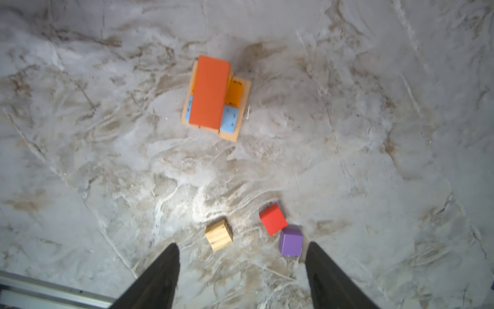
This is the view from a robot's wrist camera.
(1) gripper pushed 9.8in where it points... still short of the small tan wooden cube at (218, 233)? Return JSON.
Solution: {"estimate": false}
(2) am i left of the purple cube at (290, 236)
Return JSON.
Solution: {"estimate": true}
(3) Where does the red wooden cube at (273, 220) sit, left or right, with respect to the gripper? Return JSON.
Solution: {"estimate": "right"}
